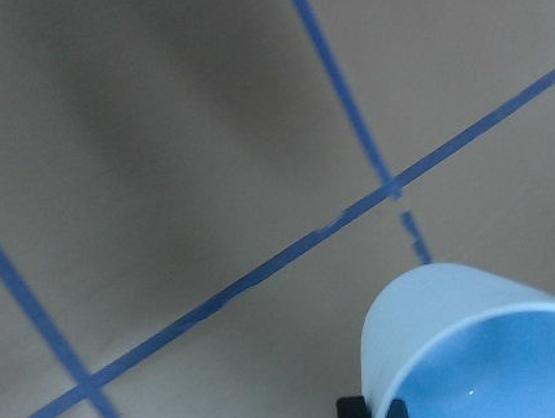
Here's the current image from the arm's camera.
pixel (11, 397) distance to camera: 15 inches
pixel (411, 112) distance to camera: 17 inches
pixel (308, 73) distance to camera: 16 inches
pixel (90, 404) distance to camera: 15 inches
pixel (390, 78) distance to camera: 17 inches
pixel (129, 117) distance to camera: 15 inches
